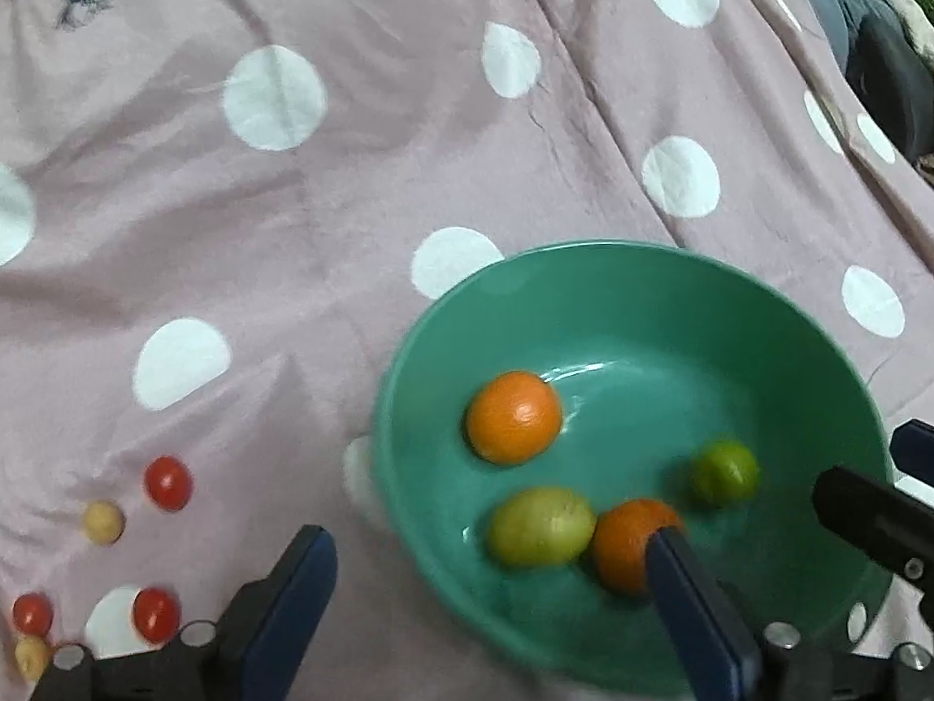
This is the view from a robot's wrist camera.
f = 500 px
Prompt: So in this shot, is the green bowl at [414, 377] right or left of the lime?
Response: Left

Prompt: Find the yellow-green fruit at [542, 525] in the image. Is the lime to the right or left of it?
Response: Right

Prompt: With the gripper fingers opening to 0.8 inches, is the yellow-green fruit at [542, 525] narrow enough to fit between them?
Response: Nope

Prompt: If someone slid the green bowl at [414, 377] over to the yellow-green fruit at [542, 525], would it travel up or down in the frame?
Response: Down

